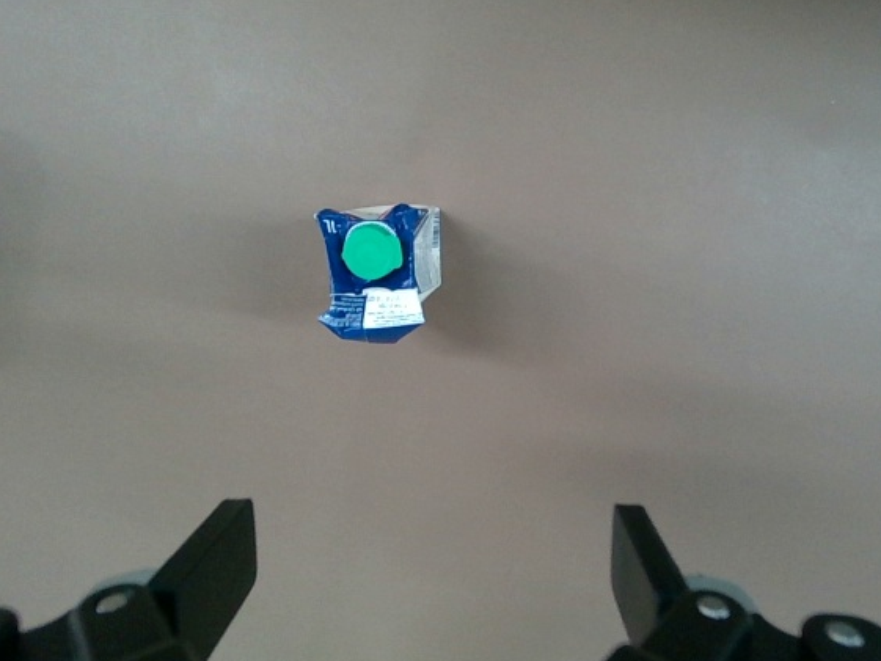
1. Would a 10 centimeters advance of the TCP along its approach vector fall short of the milk at (x=374, y=273)? (Y/N)
Y
2. Which way and how far, horizontally and vertically, to line the fingers up with the milk at (x=374, y=273)?
4.9 centimeters to the left, then 5.1 centimeters up
